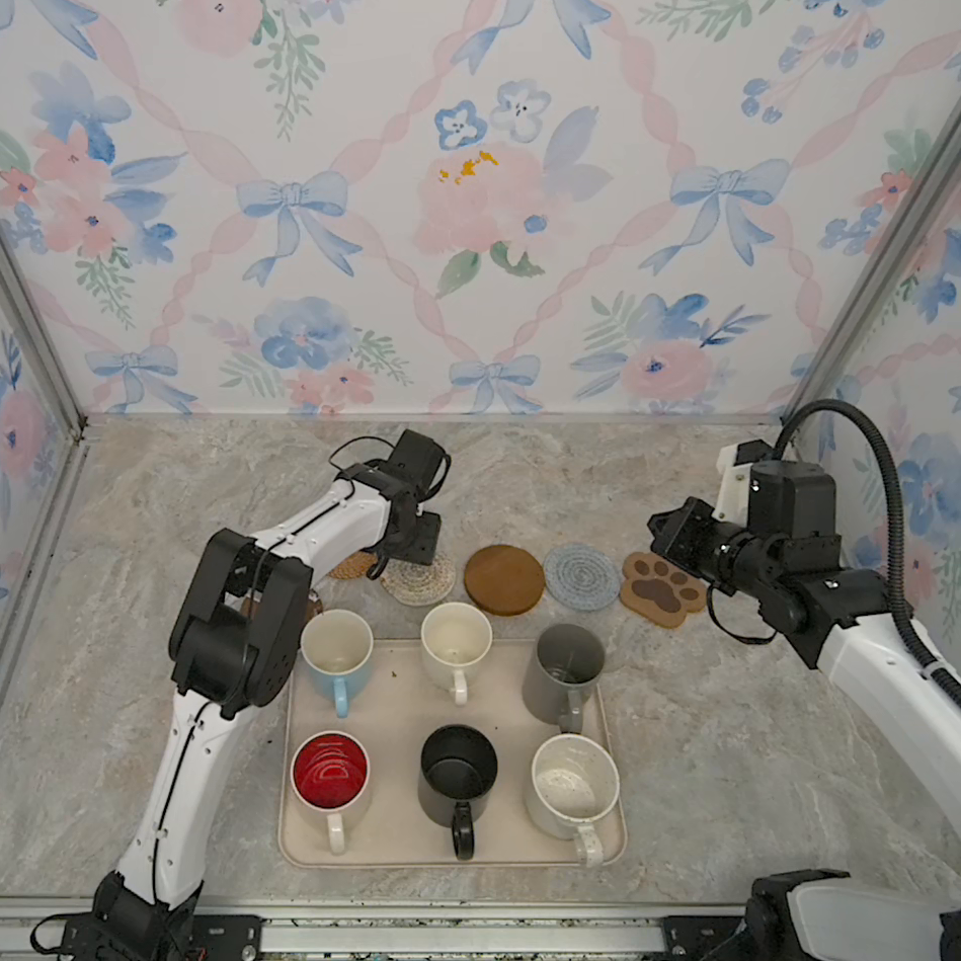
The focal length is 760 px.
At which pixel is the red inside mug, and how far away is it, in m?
(330, 769), 0.849 m
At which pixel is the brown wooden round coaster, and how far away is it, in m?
(503, 579), 1.042 m
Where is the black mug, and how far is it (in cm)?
(456, 775), 86.0 cm
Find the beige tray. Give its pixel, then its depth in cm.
(391, 832), 83.3 cm
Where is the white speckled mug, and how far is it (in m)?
(573, 782), 0.852 m
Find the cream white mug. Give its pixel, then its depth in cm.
(455, 635), 92.8 cm
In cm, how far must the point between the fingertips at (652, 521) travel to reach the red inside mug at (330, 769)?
45.4
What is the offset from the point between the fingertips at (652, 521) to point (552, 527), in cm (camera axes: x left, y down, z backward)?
5.6, 1.7, -26.2
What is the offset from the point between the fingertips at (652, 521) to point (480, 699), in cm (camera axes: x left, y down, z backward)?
18.1, 22.2, -9.0
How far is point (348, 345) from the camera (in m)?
1.161
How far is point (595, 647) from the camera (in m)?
0.855
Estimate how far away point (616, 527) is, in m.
1.102
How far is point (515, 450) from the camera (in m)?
1.198
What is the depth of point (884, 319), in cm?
105.9
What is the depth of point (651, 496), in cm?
113.3
